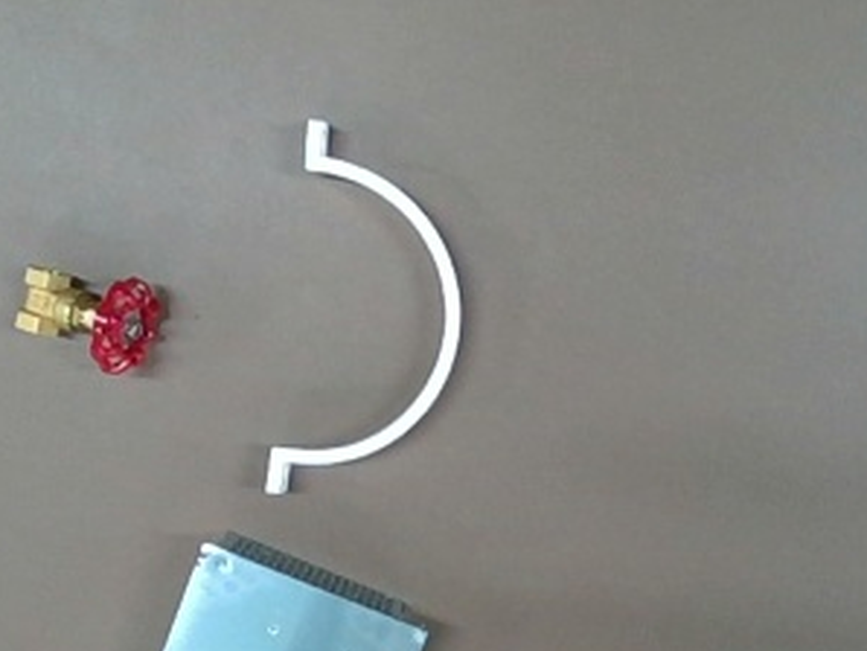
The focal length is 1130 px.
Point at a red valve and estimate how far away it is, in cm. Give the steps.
Location: (126, 326)
Opposite edges: (104, 369), (147, 283)
Apparent size = sqrt((147 - 104)^2 + (369 - 283)^2) = 96 px
Actual size: about 5.1 cm
Depth = focal length * actual size / apparent size = 1130 * 5.1 / 96 = 60.0 cm
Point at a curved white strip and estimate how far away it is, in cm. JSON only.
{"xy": [318, 161], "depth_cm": 58.8}
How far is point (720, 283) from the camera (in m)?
0.601
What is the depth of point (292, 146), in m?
0.601
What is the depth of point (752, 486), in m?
0.619
